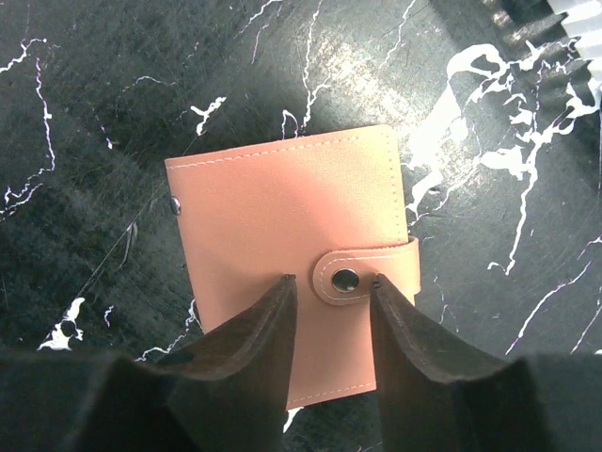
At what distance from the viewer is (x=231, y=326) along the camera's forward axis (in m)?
0.097

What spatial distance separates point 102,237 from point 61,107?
0.047 metres

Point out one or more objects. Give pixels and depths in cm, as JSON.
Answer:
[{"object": "salmon-pink card holder", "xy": [287, 226], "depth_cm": 14.4}]

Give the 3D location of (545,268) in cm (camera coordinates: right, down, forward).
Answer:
(10.4, 1.8, 16.4)

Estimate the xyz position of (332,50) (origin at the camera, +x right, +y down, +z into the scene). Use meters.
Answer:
(0.011, -0.061, 0.142)

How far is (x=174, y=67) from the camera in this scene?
14.4cm

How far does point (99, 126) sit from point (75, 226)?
0.038 metres

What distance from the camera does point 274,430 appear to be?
9.5cm

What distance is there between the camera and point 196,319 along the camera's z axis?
0.552 feet

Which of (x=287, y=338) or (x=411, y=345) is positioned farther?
(x=287, y=338)

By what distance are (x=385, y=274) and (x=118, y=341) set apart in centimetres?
11.0

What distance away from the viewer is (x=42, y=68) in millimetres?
144

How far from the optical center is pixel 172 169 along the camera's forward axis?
0.145m

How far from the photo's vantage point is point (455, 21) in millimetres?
140

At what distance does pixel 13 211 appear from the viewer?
15.6cm

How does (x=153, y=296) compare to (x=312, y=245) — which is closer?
(x=312, y=245)

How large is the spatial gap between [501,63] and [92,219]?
0.161m

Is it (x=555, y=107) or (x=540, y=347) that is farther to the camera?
(x=540, y=347)
